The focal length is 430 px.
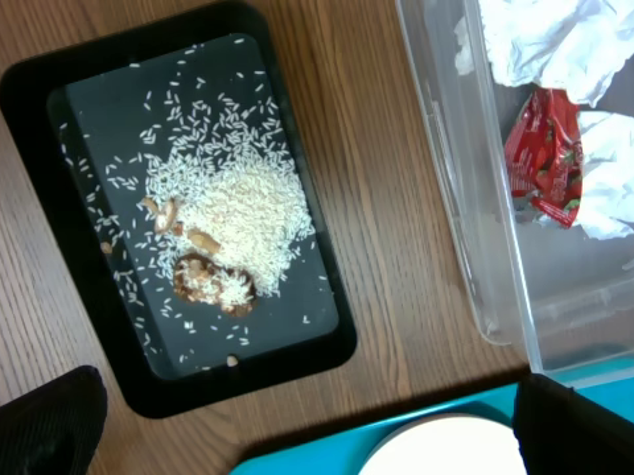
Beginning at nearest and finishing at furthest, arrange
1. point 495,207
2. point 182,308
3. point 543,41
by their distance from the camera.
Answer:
point 495,207 < point 543,41 < point 182,308

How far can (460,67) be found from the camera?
31.7cm

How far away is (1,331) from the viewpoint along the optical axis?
34.8cm

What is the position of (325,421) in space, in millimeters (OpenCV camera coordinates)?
(8, 166, 385)

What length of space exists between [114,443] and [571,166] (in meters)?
0.43

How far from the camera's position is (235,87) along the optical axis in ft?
1.05

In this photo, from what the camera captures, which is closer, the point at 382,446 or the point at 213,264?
the point at 213,264

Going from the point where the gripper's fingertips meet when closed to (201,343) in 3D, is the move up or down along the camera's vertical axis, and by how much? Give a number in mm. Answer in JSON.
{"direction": "down", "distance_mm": 55}

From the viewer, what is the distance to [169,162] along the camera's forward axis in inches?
12.87

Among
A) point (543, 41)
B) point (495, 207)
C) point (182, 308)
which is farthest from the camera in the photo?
point (182, 308)

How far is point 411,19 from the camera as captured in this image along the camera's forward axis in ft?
1.05

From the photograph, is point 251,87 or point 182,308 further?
point 182,308

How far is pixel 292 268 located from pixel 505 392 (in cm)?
22.4

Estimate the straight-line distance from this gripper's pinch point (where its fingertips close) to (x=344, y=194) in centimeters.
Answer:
26.0

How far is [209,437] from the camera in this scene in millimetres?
380

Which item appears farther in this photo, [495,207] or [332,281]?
[332,281]

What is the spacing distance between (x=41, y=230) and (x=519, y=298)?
353 mm

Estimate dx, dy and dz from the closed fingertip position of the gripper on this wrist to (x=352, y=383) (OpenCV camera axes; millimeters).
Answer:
(33, 95, 284)

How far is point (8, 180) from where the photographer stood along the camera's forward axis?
0.33m

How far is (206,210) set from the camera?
33.3 cm

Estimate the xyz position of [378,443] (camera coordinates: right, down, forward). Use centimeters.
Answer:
(5.6, 18.9, 39.0)

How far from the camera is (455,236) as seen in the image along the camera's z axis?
35.7cm

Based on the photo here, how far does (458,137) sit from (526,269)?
5.03 inches

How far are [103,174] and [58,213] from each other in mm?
43

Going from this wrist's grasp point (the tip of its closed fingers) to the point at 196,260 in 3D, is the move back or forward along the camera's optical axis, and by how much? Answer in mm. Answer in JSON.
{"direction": "forward", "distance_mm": 237}

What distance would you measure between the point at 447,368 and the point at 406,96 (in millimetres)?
236

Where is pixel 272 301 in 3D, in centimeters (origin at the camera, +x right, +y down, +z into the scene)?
(-3.7, 5.3, 35.5)
